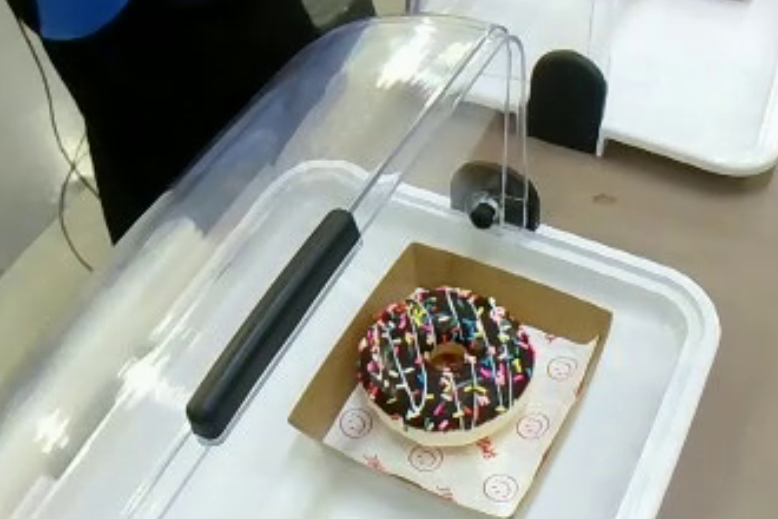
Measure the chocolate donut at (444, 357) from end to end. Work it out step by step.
Actual size ≈ 8.8 cm
Opposite edges: (385, 312), (505, 419)
Size in pixels = √((505 - 385)² + (419 - 312)²) = 161 px
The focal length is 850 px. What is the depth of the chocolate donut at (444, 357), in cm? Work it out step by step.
Depth = focal length × actual size / size in pixels = 850 × 8.8 / 161 = 46.5 cm
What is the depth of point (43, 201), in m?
1.891
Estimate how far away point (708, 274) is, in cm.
52.2
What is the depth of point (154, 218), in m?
0.351
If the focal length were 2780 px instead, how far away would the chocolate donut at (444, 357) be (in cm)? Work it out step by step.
Depth = focal length × actual size / size in pixels = 2780 × 8.8 / 161 = 152.0 cm
